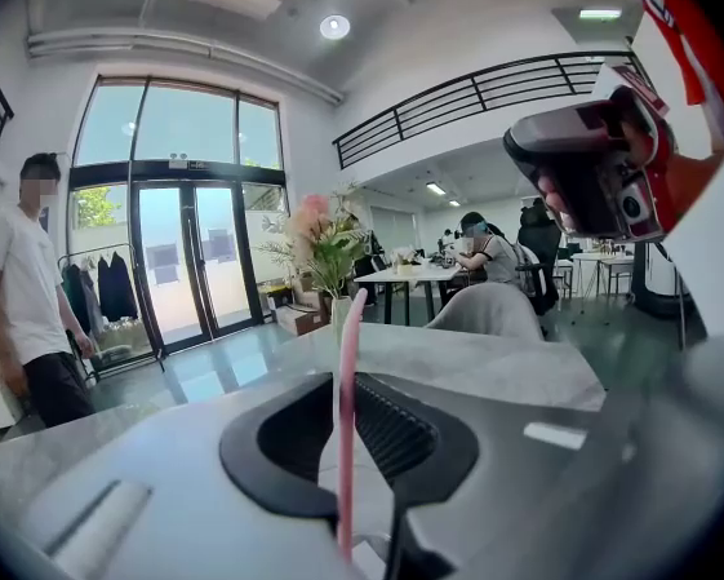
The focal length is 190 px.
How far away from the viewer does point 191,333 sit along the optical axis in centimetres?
218.9

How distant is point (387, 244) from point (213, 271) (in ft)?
14.51

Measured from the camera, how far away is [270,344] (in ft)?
7.69

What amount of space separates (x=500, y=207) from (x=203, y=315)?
7.89m

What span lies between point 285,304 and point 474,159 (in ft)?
14.91

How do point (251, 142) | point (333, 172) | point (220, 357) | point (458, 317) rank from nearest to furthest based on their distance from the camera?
point (458, 317), point (220, 357), point (251, 142), point (333, 172)

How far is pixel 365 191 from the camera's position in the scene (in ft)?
15.85

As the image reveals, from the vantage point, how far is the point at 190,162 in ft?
6.18

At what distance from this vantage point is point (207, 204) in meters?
2.28

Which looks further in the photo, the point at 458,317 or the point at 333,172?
the point at 333,172

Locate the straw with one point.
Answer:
(350, 393)

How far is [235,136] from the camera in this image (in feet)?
7.98

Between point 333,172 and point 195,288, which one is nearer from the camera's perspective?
point 195,288

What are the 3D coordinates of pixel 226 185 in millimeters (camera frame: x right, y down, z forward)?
(-2171, -1679, 2476)

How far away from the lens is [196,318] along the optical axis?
2.26 meters

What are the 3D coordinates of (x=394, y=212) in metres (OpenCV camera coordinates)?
(1.015, -2.391, 5.736)

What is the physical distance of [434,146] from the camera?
104.23 inches

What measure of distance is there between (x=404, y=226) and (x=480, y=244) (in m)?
5.15
